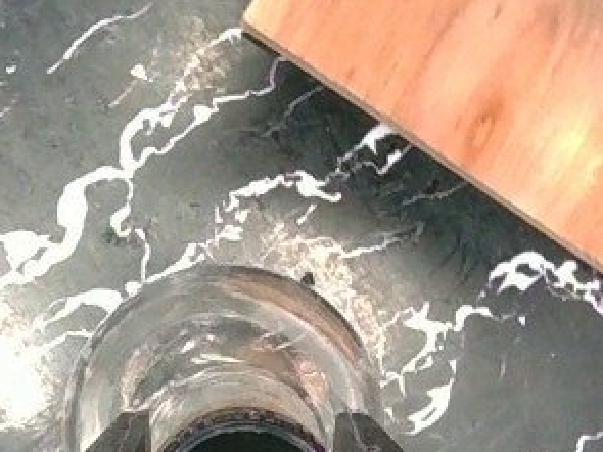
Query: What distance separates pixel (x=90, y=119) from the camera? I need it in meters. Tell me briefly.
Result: The range from the camera to pixel (x=90, y=119) is 0.386 meters.
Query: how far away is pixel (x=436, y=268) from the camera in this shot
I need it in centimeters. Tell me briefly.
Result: The camera sees pixel (x=436, y=268) at a depth of 41.0 centimeters.
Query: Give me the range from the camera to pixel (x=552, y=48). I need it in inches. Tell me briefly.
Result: The estimated depth of pixel (x=552, y=48) from the camera is 16.0 inches.
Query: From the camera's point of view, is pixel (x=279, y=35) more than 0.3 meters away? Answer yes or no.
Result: yes
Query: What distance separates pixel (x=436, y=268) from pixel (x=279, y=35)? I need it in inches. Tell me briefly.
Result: The vector from pixel (x=436, y=268) to pixel (x=279, y=35) has a length of 4.9 inches.
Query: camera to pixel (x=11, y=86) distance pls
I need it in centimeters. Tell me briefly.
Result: Looking through the camera, pixel (x=11, y=86) is about 38.1 centimeters away.
